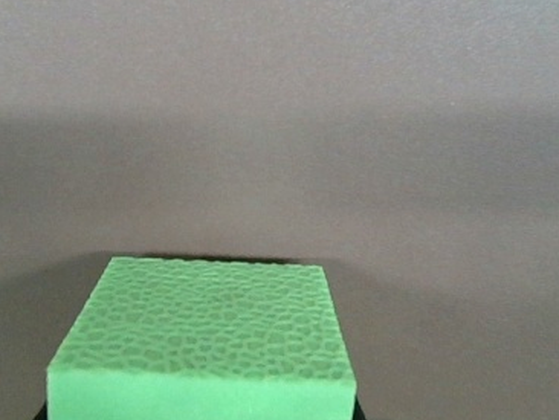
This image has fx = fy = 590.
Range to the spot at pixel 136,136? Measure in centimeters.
around 17.2 cm
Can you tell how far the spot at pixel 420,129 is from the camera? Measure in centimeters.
around 17.6 cm
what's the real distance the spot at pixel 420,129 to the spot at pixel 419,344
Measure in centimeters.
around 7.0 cm
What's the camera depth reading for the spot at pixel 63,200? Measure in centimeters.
around 17.6 cm
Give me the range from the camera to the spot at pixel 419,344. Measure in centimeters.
around 19.6 cm
